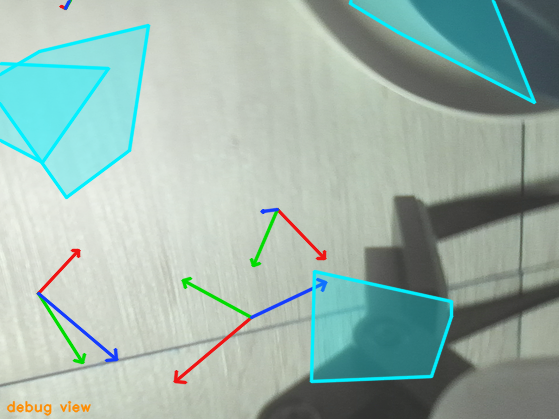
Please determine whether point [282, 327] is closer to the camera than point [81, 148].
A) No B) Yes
A)
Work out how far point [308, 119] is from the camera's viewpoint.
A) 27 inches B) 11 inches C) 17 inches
B)
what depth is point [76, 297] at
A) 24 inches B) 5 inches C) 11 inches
C)
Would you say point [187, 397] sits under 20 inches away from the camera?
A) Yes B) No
A)
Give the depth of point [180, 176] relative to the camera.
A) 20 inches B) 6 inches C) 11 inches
C)
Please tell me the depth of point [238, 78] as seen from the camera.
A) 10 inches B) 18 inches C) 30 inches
A)
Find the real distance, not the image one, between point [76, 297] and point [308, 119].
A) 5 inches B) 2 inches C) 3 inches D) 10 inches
A)
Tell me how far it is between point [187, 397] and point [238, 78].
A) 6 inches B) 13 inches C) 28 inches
A)
